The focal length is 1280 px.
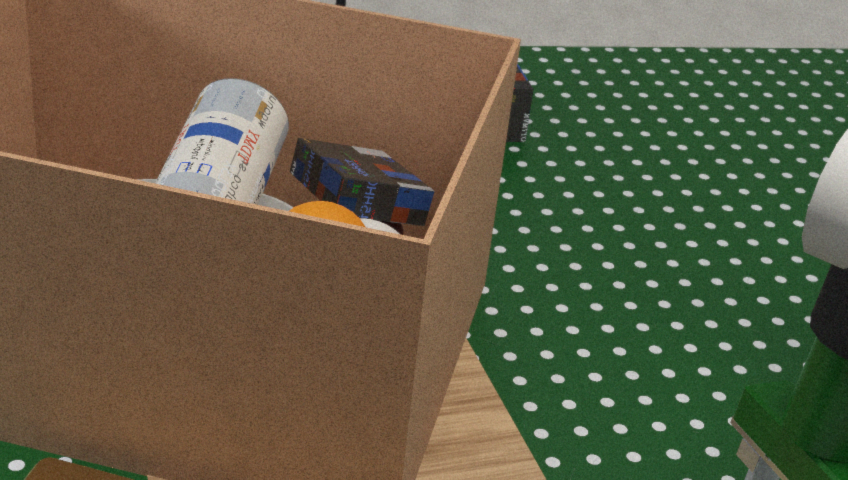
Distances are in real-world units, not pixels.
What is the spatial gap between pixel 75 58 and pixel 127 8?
7.0cm

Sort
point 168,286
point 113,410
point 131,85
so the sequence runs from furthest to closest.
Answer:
point 131,85 > point 113,410 > point 168,286

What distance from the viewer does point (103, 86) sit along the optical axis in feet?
3.431

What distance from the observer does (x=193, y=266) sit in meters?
0.741

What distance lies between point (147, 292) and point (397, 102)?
30.6 centimetres

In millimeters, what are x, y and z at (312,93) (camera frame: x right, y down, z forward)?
(-87, -115, 1004)

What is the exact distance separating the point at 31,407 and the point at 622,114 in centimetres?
74.4

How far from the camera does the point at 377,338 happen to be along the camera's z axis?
2.416 feet

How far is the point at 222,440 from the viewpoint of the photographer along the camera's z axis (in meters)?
0.805

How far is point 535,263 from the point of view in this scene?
109.8 centimetres

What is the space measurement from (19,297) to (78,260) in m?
0.055

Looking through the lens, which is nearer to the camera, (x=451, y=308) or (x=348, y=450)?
(x=348, y=450)

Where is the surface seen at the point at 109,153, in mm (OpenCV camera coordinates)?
(-264, -73, 1078)

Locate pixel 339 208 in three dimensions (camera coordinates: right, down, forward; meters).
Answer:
(-0.051, -0.019, 0.771)

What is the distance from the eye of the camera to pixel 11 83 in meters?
1.027

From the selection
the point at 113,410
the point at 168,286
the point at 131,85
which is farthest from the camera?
the point at 131,85

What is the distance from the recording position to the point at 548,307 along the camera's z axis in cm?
104.4

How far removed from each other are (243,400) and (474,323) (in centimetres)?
27.8

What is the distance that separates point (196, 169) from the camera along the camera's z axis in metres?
0.810

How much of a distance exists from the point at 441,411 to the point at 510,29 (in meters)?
2.758

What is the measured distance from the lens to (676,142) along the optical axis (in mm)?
1317

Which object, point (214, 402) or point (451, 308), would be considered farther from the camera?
point (451, 308)
